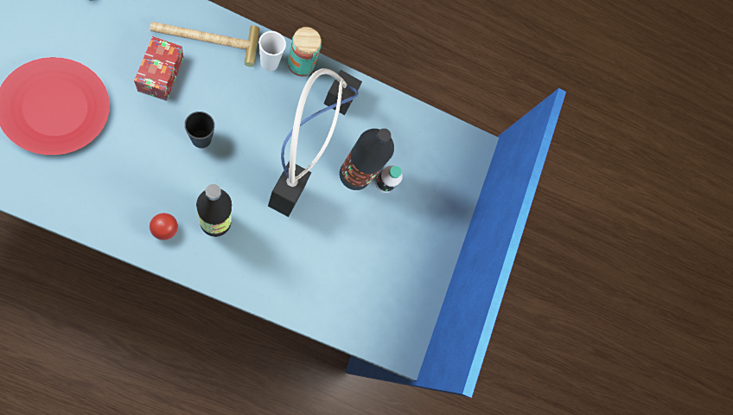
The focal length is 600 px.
[INFO] nearer the camera, the bottle @ x=366, y=158 or the spot at pixel x=446, y=136: the bottle @ x=366, y=158
[INFO] the plate @ x=53, y=105 z-depth: 4.8 ft
[INFO] how much farther the spot at pixel x=513, y=103 is than the cup @ x=200, y=128: 4.4 ft
[INFO] the spot at pixel x=532, y=410 z distance from camera: 8.3 ft
[INFO] line length the bottle @ x=366, y=158 to the cup @ x=200, y=128: 1.5 ft
